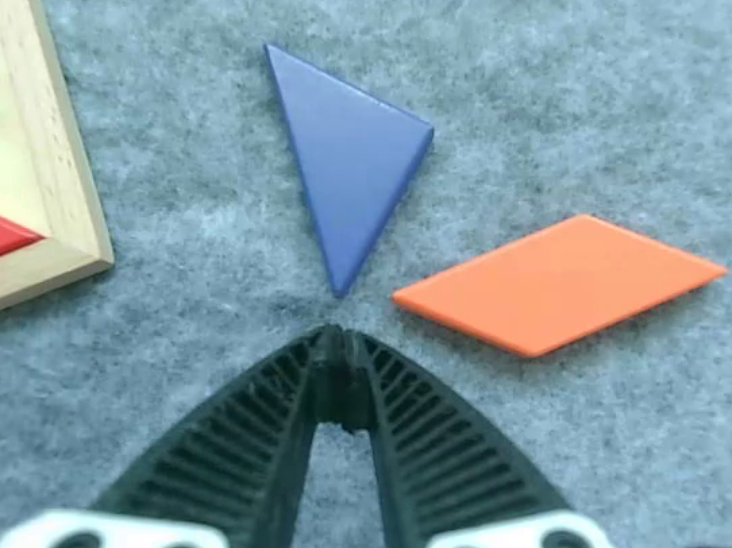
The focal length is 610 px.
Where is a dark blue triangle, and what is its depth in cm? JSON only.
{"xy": [346, 159], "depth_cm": 14.3}
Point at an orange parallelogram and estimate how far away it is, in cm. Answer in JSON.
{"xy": [557, 281], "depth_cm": 13.5}
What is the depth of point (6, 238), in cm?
14.1
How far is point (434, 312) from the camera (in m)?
0.134
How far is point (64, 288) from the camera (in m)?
0.146
